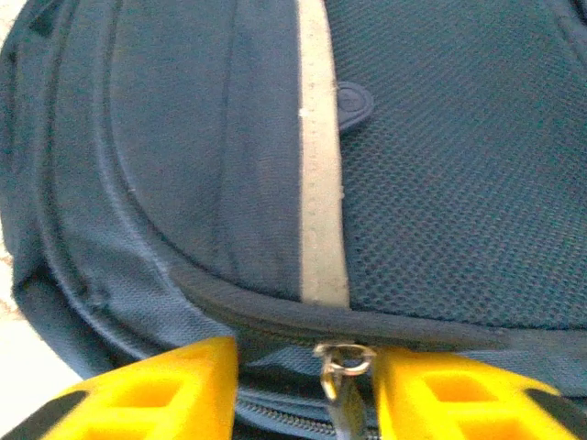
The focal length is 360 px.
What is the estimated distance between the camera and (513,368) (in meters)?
0.09

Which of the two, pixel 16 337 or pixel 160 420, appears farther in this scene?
pixel 16 337

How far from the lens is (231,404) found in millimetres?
86

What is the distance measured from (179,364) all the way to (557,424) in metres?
0.07

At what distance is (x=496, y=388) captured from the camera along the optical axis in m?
0.06

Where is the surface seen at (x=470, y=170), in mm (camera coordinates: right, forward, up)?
(52, 103, 14)

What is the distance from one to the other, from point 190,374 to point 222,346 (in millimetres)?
13

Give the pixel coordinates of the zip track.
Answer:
[220,316]

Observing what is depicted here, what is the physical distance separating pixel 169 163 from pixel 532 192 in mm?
105

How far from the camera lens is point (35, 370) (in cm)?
20.1

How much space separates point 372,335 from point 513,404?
2.7 centimetres

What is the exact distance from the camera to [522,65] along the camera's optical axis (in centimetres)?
12.3

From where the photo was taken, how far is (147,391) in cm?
7.2

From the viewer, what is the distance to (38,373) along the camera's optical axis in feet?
0.66

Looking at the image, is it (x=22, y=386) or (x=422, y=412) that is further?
(x=22, y=386)

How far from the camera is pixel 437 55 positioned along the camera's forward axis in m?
0.12

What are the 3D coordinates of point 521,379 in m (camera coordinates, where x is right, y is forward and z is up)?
(0.042, 0.066, -0.029)
